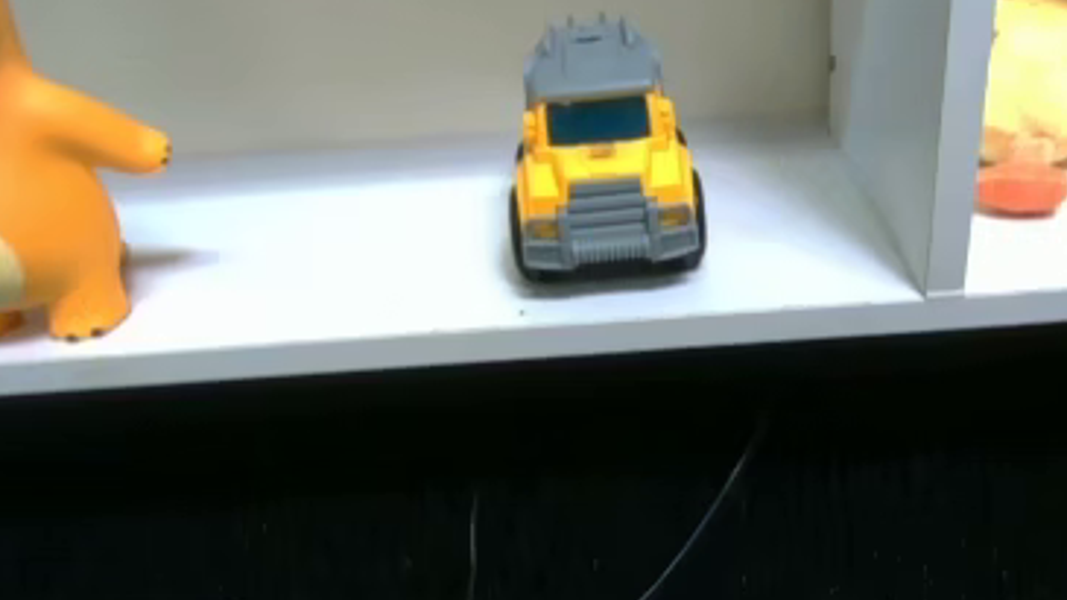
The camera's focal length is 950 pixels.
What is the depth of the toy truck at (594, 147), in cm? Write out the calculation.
Actual size ≈ 5.5 cm
Edge pixels: (519, 152), (685, 142)
Size in the image = √((685 − 519)² + (152 − 142)²) = 166 px
Depth = focal length × actual size / size in the image = 950 × 5.5 / 166 = 31.5 cm
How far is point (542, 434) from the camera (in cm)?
41.7
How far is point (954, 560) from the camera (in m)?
0.334
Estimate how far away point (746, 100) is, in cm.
45.3
